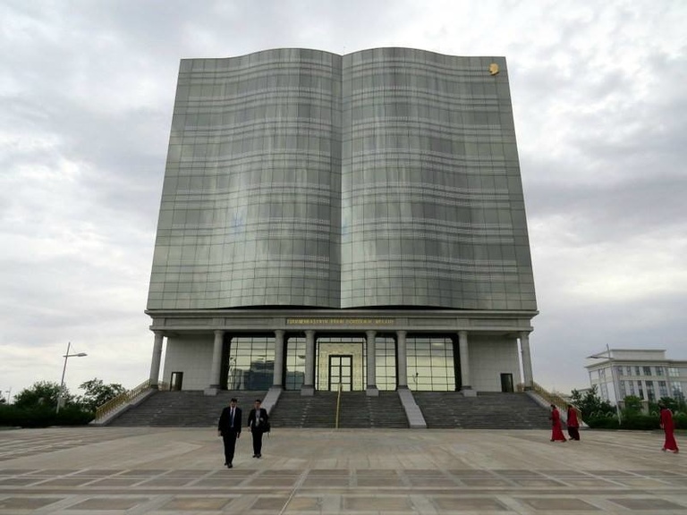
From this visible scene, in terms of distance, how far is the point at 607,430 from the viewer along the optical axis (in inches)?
1326

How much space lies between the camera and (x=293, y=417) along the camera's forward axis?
1515 inches

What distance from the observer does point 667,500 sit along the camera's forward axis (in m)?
8.59

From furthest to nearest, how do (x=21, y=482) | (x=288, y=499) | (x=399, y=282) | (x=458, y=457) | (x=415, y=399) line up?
(x=399, y=282)
(x=415, y=399)
(x=458, y=457)
(x=21, y=482)
(x=288, y=499)

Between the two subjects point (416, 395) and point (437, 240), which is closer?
point (416, 395)

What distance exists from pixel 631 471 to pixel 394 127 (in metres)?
52.6

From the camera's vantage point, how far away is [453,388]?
52.8m

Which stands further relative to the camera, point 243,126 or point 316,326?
point 243,126

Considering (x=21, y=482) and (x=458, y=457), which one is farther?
(x=458, y=457)

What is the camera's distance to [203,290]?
53438 millimetres

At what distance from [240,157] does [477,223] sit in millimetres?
33017

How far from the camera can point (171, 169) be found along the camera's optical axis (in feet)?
194

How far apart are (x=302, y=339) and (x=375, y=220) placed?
57.8ft

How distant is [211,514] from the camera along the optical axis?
7.48 metres

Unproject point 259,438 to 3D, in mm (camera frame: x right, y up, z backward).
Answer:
(-2974, -6442, -15367)

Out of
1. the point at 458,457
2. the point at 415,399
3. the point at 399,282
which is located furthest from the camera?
the point at 399,282

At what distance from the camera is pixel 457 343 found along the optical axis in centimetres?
5388

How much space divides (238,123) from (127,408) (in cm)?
3914

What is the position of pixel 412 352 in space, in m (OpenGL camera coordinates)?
(8.63, -11.86, -53.81)

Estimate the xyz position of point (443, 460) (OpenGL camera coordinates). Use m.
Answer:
(3.38, -6.87, -14.65)

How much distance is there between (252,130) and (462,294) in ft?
117

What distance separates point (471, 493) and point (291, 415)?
106 ft

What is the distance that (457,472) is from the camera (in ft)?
39.3
